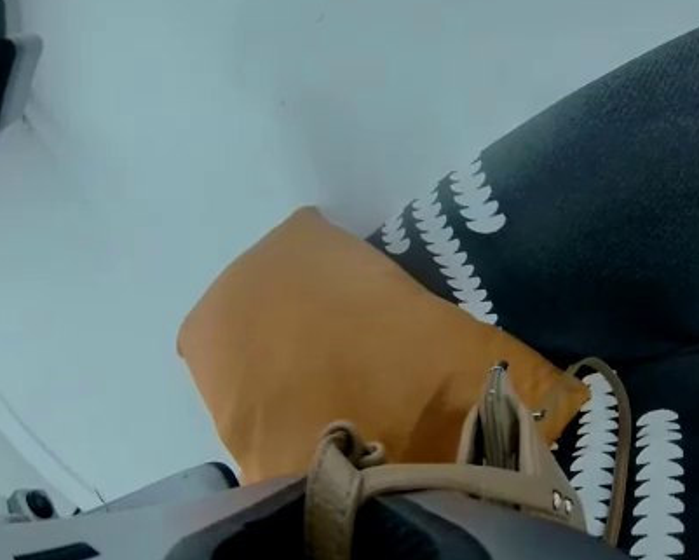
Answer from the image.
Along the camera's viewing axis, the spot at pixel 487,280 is 33.0 cm out.
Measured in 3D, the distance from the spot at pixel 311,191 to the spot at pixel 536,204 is 38.4 cm.
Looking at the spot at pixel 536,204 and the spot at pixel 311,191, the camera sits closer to the spot at pixel 536,204.
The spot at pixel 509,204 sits 29.0 cm from the camera.
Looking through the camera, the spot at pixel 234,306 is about 34.8 cm away.
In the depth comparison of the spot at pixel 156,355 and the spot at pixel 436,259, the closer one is the spot at pixel 436,259.
